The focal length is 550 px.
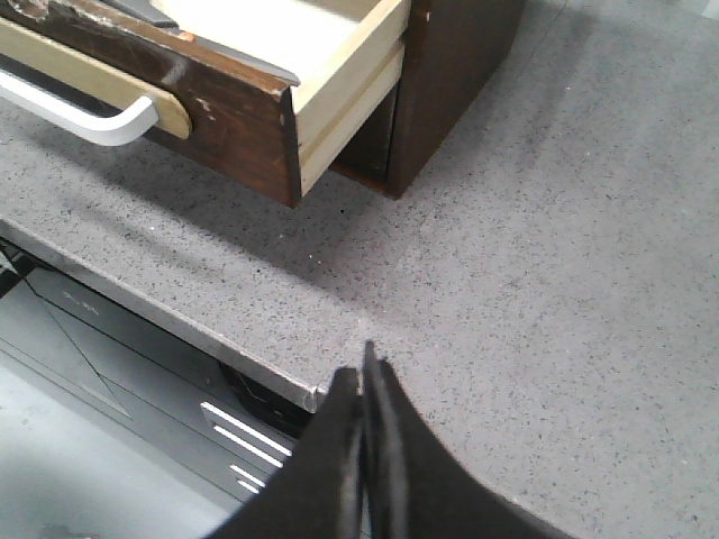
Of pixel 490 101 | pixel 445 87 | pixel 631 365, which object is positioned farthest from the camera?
pixel 490 101

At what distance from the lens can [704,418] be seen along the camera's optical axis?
0.357 m

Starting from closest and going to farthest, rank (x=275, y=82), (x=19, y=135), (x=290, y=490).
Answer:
(x=290, y=490), (x=275, y=82), (x=19, y=135)

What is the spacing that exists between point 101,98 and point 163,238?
5.35 inches

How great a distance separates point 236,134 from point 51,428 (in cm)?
102.5

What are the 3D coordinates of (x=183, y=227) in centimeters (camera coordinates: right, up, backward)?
(-13.2, 2.2, -42.3)

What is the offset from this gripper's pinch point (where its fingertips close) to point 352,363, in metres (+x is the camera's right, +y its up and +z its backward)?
(-0.006, -0.039, -0.249)

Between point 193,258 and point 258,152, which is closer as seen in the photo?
point 258,152

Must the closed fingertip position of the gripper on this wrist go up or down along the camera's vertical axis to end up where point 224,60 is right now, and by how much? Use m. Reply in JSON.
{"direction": "up", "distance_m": 0.118}

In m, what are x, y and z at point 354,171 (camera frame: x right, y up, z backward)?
(-0.001, 0.070, -0.451)

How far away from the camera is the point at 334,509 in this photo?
66 millimetres

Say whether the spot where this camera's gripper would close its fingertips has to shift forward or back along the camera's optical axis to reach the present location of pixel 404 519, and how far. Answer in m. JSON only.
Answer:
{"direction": "back", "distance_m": 0.053}

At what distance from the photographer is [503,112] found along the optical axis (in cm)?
52.6

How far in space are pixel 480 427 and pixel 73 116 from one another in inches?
11.31

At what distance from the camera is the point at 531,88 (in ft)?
1.809

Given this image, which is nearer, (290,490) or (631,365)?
(290,490)

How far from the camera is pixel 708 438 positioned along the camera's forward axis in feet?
1.148

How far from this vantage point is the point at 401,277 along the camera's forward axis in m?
0.408

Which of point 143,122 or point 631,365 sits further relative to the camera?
point 631,365

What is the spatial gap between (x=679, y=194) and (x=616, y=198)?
0.185 ft

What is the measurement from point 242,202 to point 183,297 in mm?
93

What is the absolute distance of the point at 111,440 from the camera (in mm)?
1052

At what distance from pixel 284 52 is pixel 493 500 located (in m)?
0.339

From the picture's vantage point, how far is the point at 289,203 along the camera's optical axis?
0.295 metres

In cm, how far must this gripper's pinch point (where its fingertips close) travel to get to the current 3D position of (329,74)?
19.5

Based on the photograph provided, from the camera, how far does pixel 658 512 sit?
1.055 ft

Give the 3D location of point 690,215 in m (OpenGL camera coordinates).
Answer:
(0.276, 0.034, -0.462)
